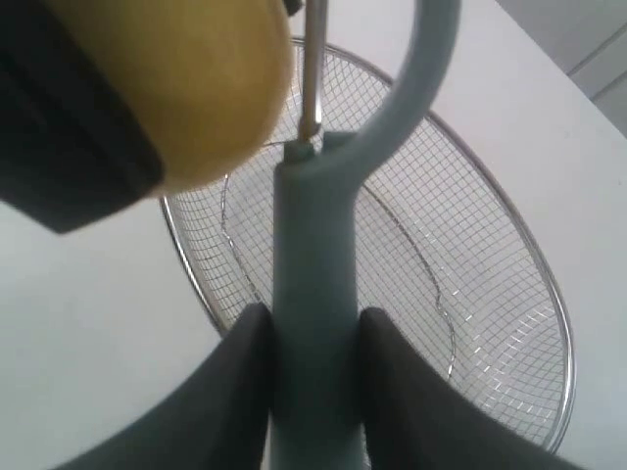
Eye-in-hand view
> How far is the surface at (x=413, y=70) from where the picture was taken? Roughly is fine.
10 centimeters
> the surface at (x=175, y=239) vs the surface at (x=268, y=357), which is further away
the surface at (x=175, y=239)
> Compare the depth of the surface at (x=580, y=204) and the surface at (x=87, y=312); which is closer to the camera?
the surface at (x=87, y=312)
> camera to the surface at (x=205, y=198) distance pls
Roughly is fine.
32 centimeters
